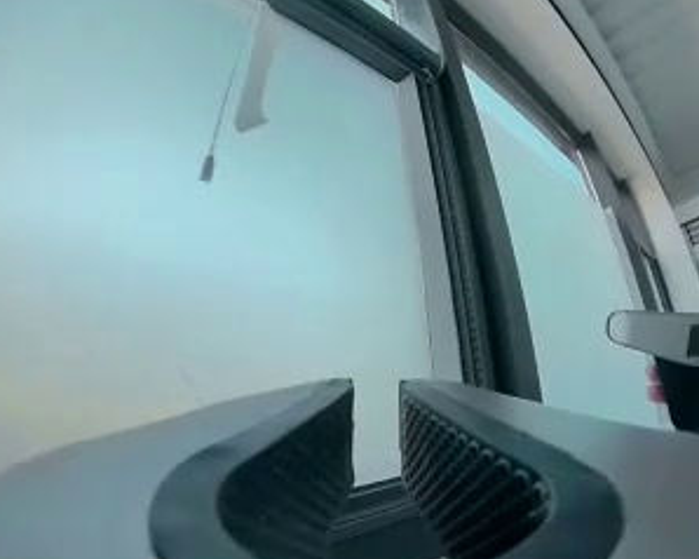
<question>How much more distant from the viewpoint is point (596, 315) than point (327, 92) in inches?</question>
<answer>around 22.6 inches</answer>
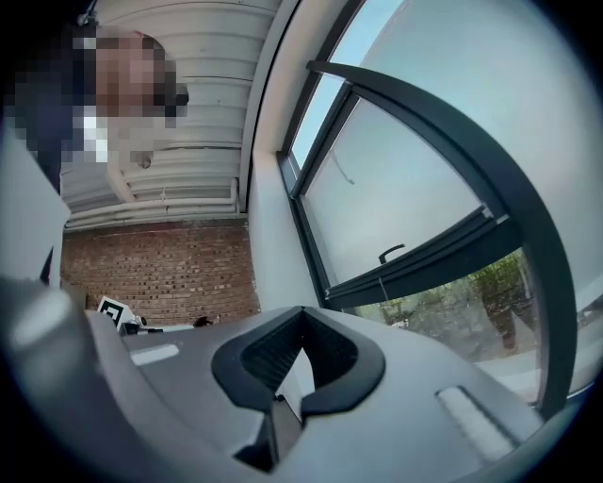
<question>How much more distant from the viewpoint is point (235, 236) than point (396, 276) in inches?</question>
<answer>around 60.1 inches</answer>
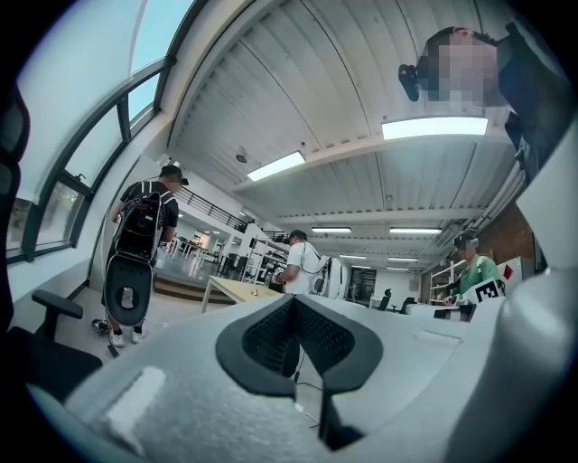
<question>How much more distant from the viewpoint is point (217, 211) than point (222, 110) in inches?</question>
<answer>around 99.3 inches</answer>
